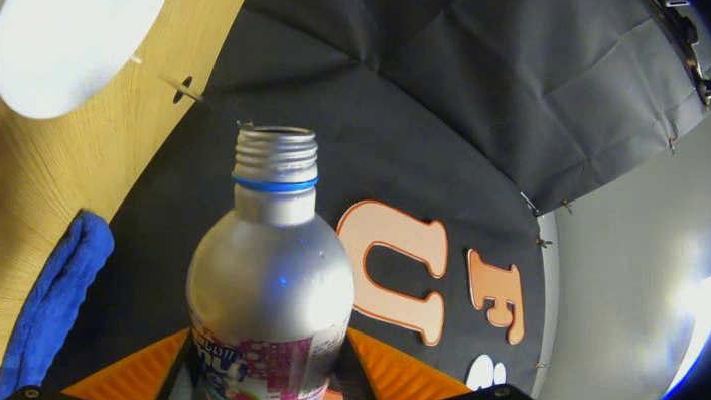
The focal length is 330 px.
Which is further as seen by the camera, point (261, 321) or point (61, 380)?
point (61, 380)

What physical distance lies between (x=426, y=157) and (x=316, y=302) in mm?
908

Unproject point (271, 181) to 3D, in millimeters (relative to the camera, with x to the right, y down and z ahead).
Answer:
(-25, -6, 94)

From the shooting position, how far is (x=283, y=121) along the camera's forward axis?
72.4 cm

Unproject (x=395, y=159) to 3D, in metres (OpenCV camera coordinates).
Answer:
(0.113, -0.123, 0.883)

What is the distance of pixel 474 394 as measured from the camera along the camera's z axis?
0.082m

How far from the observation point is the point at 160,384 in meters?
0.079

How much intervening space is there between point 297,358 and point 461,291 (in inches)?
33.84

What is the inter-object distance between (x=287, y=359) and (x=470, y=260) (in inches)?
37.26

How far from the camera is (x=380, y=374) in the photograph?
0.343 feet

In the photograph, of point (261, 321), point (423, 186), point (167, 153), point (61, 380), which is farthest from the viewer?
point (423, 186)

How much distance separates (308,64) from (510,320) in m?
1.136

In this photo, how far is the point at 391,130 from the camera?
2.927 ft

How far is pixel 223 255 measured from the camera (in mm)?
95

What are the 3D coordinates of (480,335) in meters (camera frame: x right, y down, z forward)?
(0.407, 0.447, 0.849)

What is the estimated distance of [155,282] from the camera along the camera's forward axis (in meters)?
0.445

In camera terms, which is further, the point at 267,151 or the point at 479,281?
the point at 479,281

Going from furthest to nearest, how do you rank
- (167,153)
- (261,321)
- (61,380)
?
1. (167,153)
2. (61,380)
3. (261,321)

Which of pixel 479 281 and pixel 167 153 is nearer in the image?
pixel 167 153

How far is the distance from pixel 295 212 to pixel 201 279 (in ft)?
0.134

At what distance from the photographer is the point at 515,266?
3.776 feet

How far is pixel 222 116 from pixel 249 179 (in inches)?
24.69

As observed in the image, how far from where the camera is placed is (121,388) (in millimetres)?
69
